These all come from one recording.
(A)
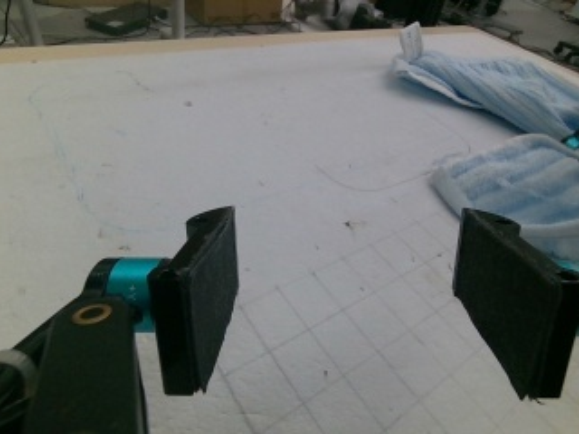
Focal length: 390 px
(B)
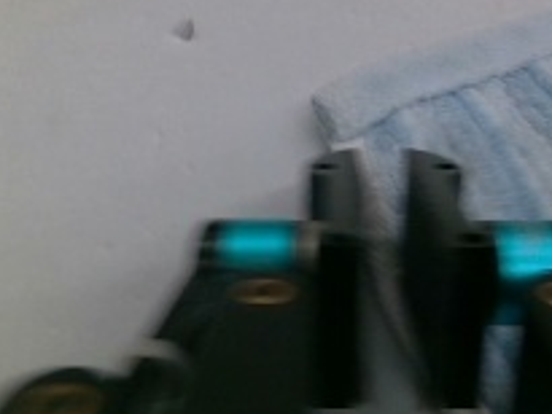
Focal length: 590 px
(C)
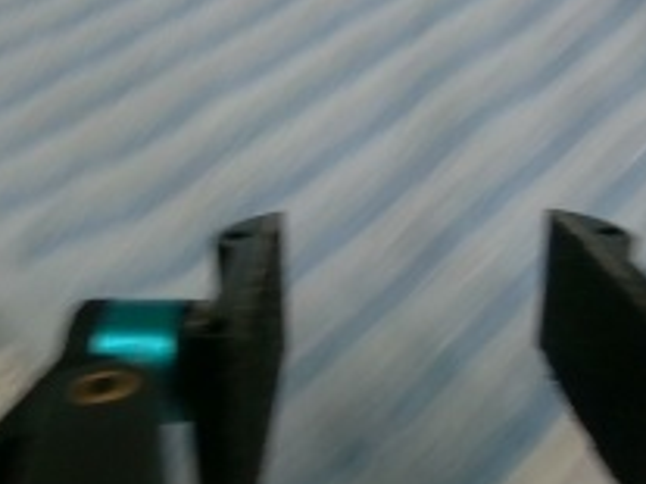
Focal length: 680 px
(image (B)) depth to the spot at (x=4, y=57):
14 cm
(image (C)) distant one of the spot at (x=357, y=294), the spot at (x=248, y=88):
the spot at (x=248, y=88)
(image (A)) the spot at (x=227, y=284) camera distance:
9 cm
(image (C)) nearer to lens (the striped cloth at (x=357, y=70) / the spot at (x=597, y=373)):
the spot at (x=597, y=373)
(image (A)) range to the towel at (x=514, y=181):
25 cm
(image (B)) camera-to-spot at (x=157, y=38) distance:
14 cm
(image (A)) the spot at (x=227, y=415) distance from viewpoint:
14 cm
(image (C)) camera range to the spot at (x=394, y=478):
12 cm
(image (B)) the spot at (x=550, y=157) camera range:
12 cm
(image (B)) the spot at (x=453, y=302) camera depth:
7 cm
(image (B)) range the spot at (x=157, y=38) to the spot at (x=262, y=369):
11 cm
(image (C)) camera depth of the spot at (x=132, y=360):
8 cm
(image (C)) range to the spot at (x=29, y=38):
21 cm
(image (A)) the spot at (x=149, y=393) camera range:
14 cm
